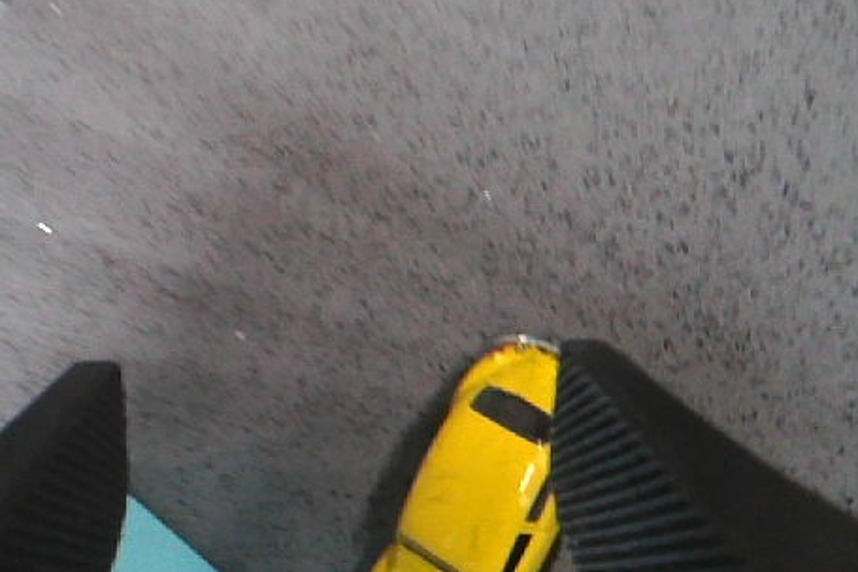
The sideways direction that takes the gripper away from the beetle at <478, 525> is left.
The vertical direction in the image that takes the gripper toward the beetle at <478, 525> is down.
